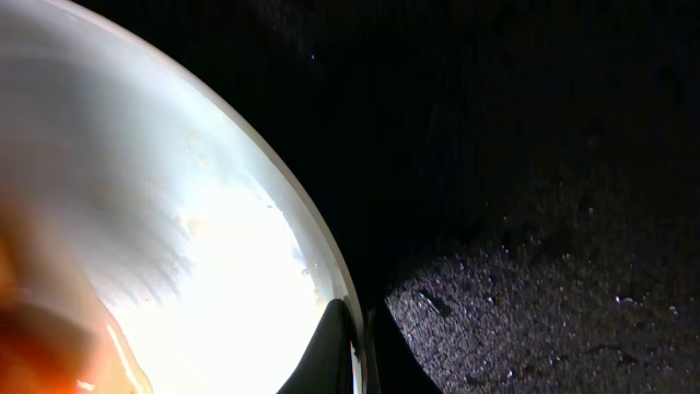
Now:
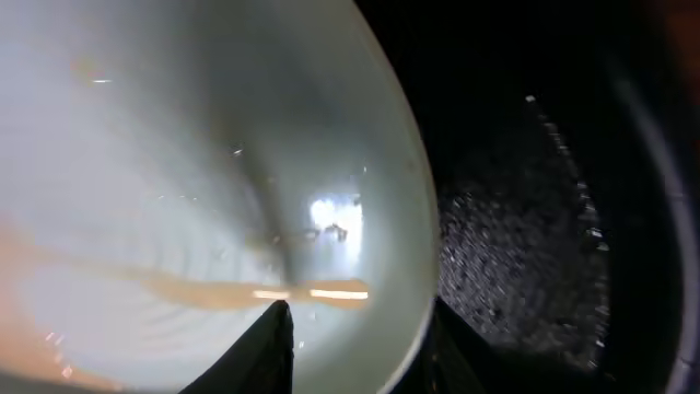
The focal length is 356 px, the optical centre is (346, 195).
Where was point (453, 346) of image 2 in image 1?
on the gripper
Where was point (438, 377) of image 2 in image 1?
on the gripper
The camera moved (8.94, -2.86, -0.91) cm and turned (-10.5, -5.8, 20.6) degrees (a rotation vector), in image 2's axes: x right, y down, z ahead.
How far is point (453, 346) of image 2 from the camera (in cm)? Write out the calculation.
In image 1: it moves with the camera, so can't triangulate
Depth ≈ 6.7 cm
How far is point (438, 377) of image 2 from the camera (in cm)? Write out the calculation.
In image 1: it moves with the camera, so can't triangulate
Depth ≈ 7.8 cm
